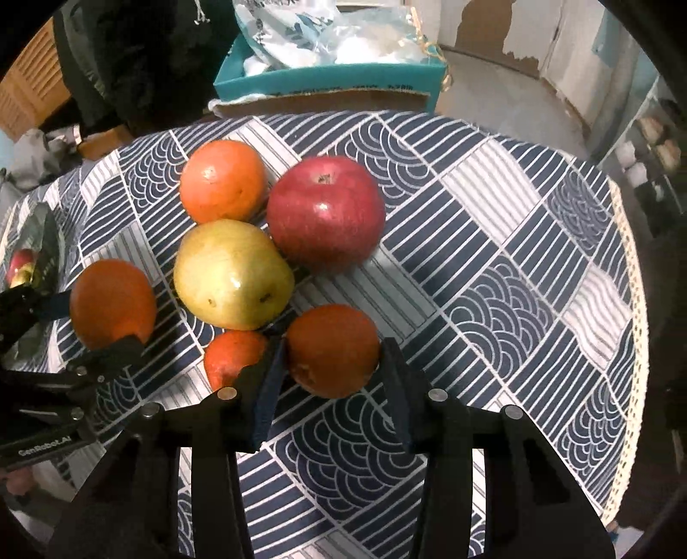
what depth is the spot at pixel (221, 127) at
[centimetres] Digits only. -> 20.2
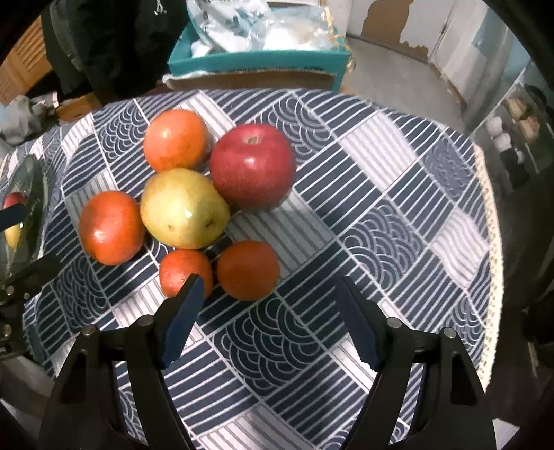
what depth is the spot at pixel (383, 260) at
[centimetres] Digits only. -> 17.6
